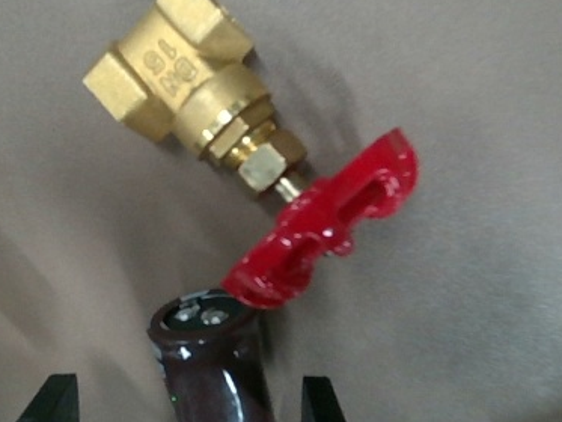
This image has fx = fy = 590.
Relative to the camera, pixel x=163, y=415 sits at a depth of 0.179m.
Relative to the camera, pixel x=143, y=324 sits at a depth of 0.170m.
Relative to the camera, pixel x=487, y=238 sits at a depth of 0.163m.
